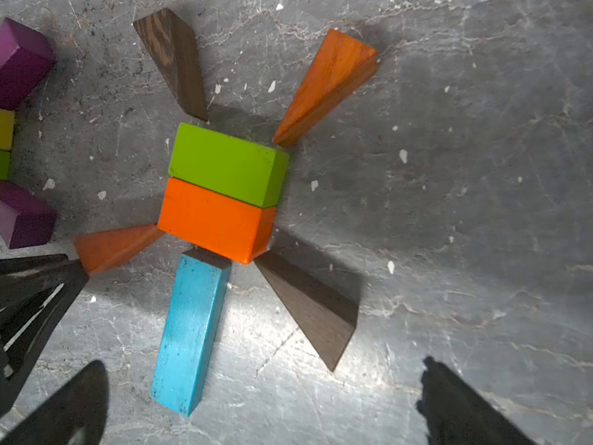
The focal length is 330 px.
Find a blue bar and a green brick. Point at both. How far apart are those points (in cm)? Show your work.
Blue bar: pixel (201, 270), depth ≈ 19.9 cm
Green brick: pixel (234, 167), depth ≈ 17.7 cm
Offset across the image ≈ 6.0 cm
Depth offset = 19.9 − 17.7 = 2.2 cm
Straight-line distance = √(offset across the image² + depth offset²) = √(6.0² + 2.2²) = 6.4 cm
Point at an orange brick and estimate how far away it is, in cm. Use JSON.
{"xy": [207, 218], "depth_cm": 18.2}
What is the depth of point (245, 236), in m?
0.175
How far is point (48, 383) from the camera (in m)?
0.255
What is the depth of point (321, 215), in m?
0.191
